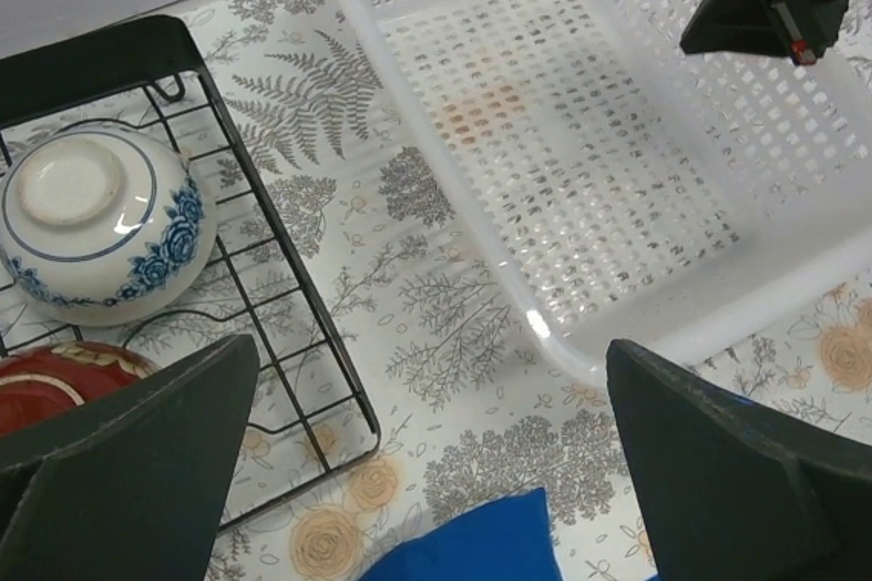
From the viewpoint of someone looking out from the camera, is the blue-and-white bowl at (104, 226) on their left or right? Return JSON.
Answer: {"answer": "left"}
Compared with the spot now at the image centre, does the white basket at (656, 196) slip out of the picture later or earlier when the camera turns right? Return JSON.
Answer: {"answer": "later"}
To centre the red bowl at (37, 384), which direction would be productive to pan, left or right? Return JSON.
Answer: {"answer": "left"}
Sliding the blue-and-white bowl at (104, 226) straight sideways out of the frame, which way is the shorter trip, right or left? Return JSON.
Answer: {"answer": "left"}
